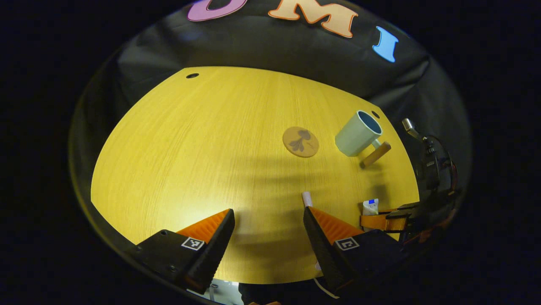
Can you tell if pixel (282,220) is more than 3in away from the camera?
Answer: yep
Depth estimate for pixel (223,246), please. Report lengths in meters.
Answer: 0.088m
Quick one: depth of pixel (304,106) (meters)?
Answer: 0.315m
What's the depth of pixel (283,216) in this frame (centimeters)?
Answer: 16.8cm
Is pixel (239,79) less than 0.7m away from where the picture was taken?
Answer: yep
